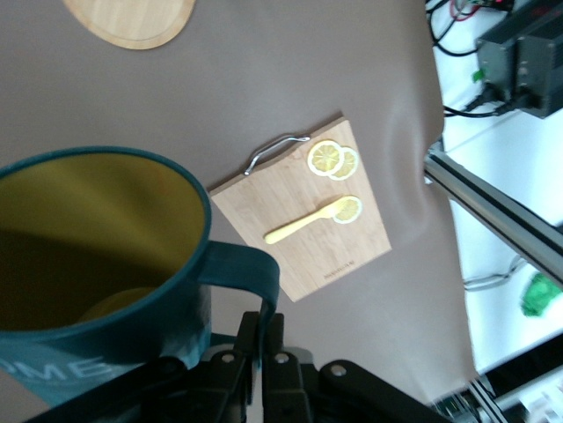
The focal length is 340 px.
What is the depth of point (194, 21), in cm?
39.6
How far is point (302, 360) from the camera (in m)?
0.123
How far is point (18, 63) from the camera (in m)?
0.372
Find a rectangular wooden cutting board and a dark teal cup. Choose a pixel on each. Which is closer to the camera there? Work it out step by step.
Rectangular wooden cutting board: at (282, 191), depth ≈ 55.2 cm
Dark teal cup: at (110, 260), depth ≈ 17.6 cm
Depths: 17.6 < 55.2
Closer to the camera: dark teal cup
